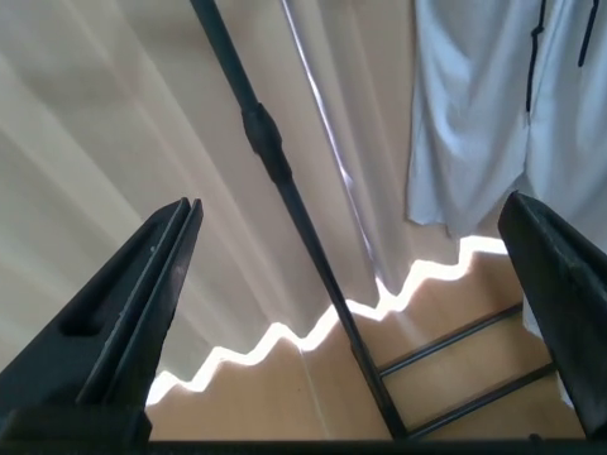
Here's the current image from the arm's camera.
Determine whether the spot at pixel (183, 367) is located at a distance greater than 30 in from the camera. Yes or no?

Yes.

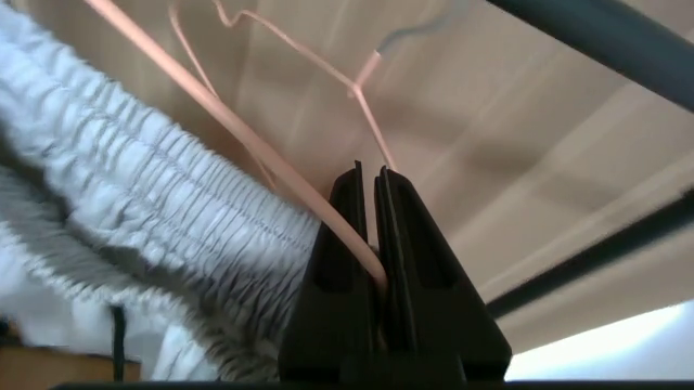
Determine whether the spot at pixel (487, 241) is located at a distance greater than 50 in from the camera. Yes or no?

No.

